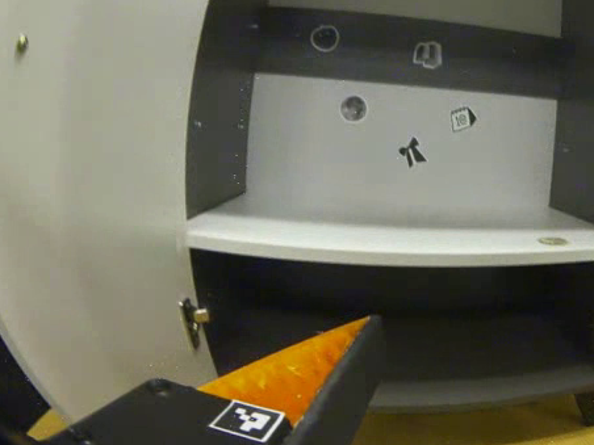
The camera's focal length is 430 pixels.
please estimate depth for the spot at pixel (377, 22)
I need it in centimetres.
Maybe 54.4 centimetres.
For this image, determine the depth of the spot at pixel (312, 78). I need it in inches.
Around 22.9 inches.
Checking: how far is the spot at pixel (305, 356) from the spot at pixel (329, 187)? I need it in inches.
I'd say 19.8 inches.
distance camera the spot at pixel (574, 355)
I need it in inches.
17.5 inches.
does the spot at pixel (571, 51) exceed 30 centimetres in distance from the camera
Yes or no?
Yes
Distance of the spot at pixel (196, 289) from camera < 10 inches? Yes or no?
No
